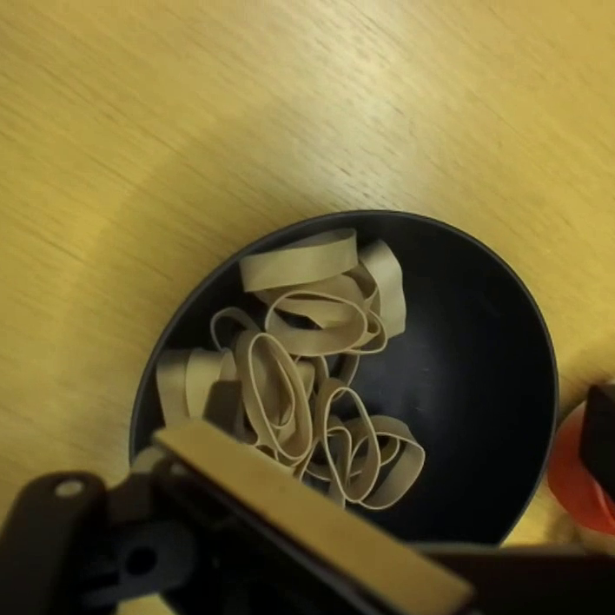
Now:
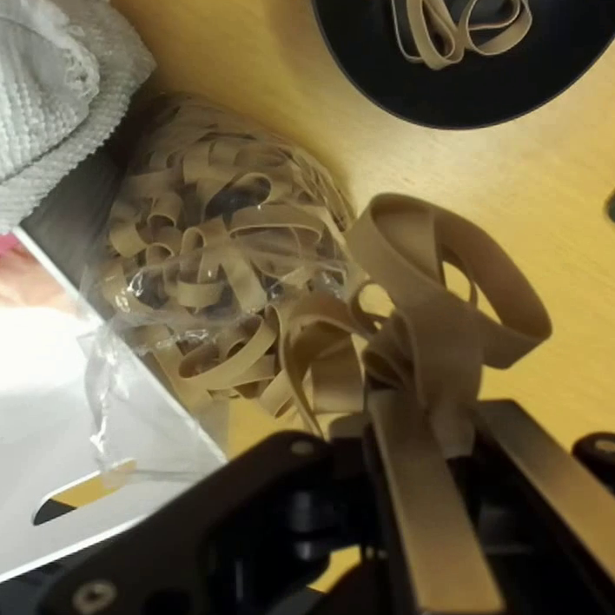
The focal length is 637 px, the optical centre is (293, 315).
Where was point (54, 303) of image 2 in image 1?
out of view
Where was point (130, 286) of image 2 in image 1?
out of view
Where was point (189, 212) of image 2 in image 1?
out of view
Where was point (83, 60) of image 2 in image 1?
out of view
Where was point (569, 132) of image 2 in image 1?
hidden
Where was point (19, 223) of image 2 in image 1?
out of view
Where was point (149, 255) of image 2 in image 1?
out of view
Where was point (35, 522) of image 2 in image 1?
out of view
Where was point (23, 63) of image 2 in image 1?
out of view
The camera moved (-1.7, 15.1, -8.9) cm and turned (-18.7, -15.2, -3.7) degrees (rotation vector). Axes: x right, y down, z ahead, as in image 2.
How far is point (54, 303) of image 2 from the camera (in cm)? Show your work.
Match in image 1: out of view, so can't triangulate
Depth ≈ 44.7 cm
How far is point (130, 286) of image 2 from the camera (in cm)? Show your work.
Match in image 1: out of view, so can't triangulate
Depth ≈ 30.1 cm
